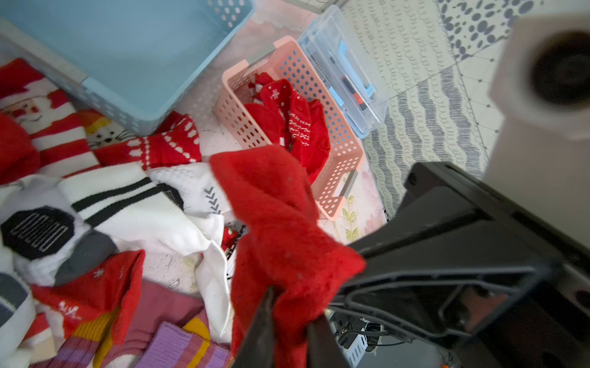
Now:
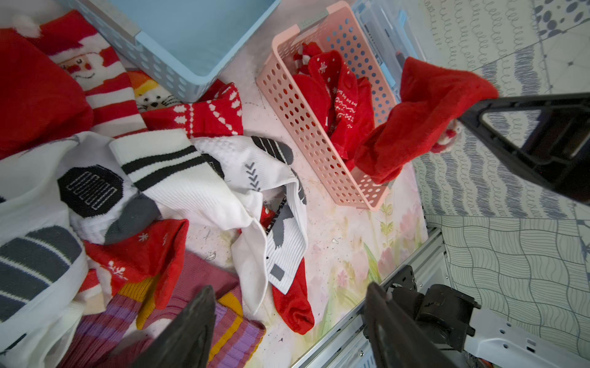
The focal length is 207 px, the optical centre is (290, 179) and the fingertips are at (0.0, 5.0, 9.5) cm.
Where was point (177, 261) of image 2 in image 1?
[133, 293]
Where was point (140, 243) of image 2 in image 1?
[95, 280]
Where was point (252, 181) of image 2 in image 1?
[212, 205]
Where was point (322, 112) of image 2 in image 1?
[276, 134]
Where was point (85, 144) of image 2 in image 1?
[31, 187]
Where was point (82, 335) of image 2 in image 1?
out of view
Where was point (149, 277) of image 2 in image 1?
[105, 313]
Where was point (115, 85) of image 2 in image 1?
[64, 125]
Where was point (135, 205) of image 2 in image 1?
[88, 242]
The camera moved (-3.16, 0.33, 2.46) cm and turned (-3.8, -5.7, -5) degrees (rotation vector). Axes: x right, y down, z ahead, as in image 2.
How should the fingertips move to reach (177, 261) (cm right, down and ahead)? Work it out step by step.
Same point in image 1: (133, 293)
Lens distortion: small
Corrected for the turn = (133, 293) rotated by (3.8, 5.7, 5) degrees = (160, 257)
Shift in x = 160 - 177 = -17 px
Pixels from centre = 160 - 290 = -130 px
Depth = (focal length * move right - pixels from centre * move ahead) / shift = (207 * (-3.16) - (-130) * 2.46) / (-17) = (-654.12 - (-319.8)) / (-17) = -334.32 / (-17) = 19.7 cm
Right of the camera: about -10.8 cm
Down from the camera: about 7.4 cm
Offset = (right, down, depth) - fingertips = (-10.8, 7.4, 19.7) - (0.0, 5.0, 9.5) = (-10.8, 2.4, 10.2) cm
Between the fingers? no
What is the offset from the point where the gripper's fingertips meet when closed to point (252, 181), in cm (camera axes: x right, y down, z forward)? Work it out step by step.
Same point in image 1: (212, 205)
Lens distortion: small
Corrected for the turn = (212, 205) rotated by (3.8, 5.7, 5) degrees = (234, 185)
Shift in x = 234 - 252 = -18 px
Pixels from centre = 234 - 290 = -56 px
Depth = (focal length * move right - pixels from centre * move ahead) / shift = (207 * (-3.16) - (-56) * 2.46) / (-18) = (-654.12 - (-137.76)) / (-18) = -516.36 / (-18) = 28.7 cm
Right of the camera = (x - centre x) * depth / focal length = (252 - 290) * 28.7 / 207 = -5.3 cm
Down from the camera = (y - centre y) * depth / focal length = (181 - 179) * 28.7 / 207 = 0.3 cm
Offset = (right, down, depth) - fingertips = (-5.3, 0.3, 28.7) - (0.0, 5.0, 9.5) = (-5.3, -4.7, 19.2) cm
Between the fingers? no
